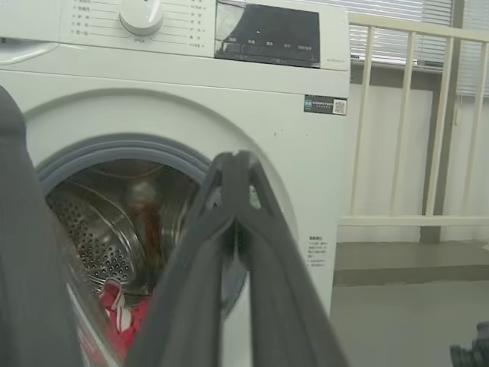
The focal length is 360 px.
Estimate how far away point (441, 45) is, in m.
1.655
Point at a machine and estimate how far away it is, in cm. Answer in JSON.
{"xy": [156, 74], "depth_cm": 47.0}
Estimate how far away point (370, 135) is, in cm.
170.0
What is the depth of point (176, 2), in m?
0.480
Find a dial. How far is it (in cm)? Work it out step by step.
Location: (140, 9)
Edge pixels: (120, 11), (162, 11)
Apparent span = 162 − 120 = 42 px
Actual span ≈ 5.3 cm
Distance from the camera = focal length × actual span ÷ apparent span = 360 × 5.3 ÷ 42 = 45.4 cm
